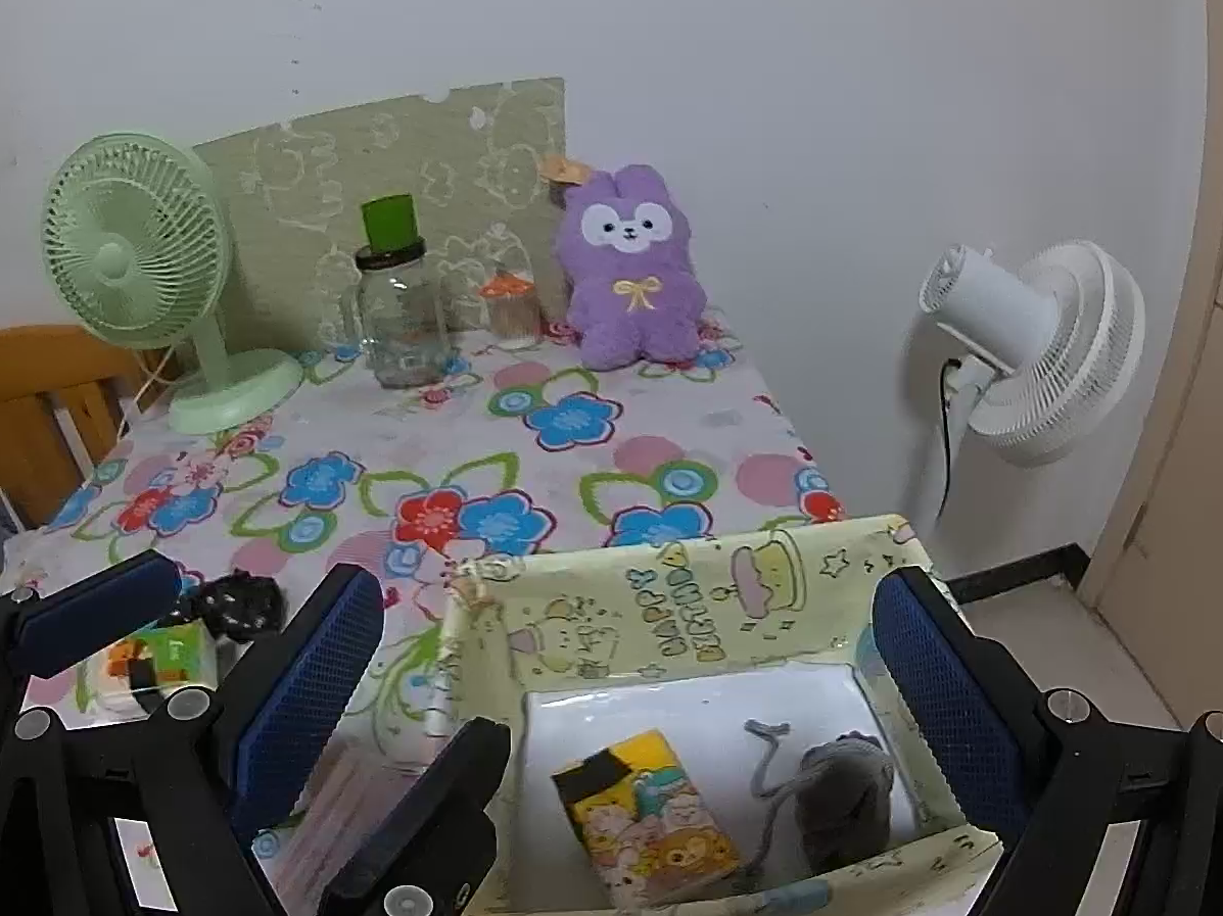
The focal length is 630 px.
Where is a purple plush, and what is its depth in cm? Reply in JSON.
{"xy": [622, 238], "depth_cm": 60.5}
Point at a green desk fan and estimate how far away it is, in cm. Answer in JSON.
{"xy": [134, 224], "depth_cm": 40.7}
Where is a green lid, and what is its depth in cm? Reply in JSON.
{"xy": [389, 220], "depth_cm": 53.9}
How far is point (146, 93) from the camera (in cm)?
53.0
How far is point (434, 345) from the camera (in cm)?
60.7
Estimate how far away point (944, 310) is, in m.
0.632
